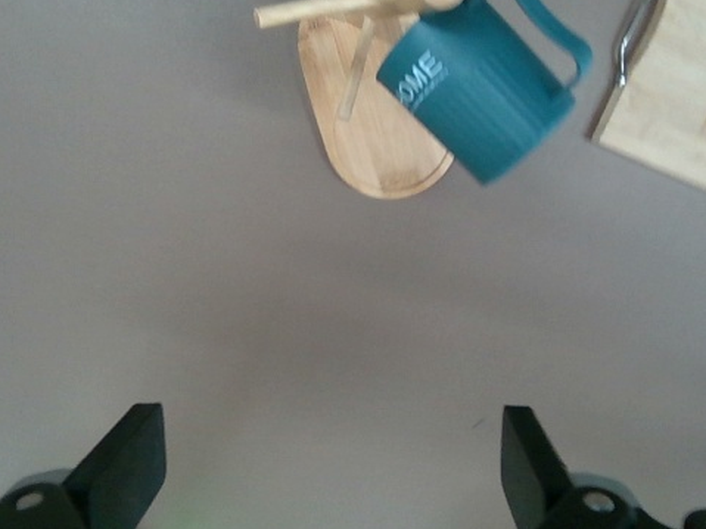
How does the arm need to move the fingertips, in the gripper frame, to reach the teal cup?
right by 61 millimetres, up by 133 millimetres, forward by 163 millimetres

